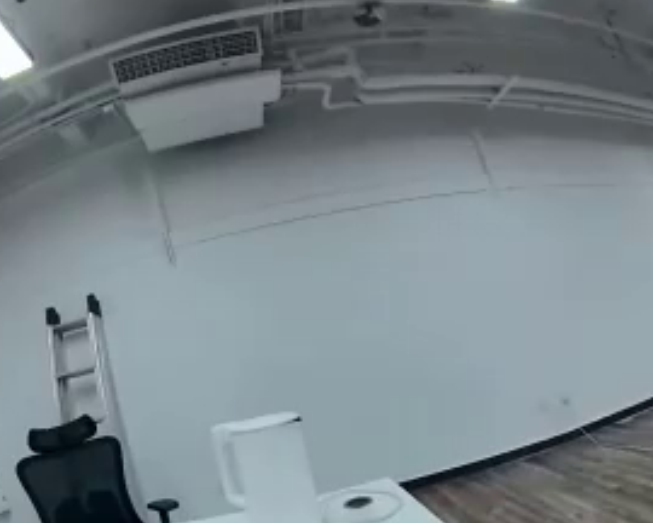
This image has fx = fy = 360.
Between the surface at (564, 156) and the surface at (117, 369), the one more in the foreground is the surface at (117, 369).
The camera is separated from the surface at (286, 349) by 2.34 m.
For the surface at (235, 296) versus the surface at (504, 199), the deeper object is the surface at (504, 199).
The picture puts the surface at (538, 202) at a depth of 2.90 m.
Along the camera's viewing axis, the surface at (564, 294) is 2.71 m out.
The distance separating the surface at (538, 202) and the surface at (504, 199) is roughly 0.32 m.
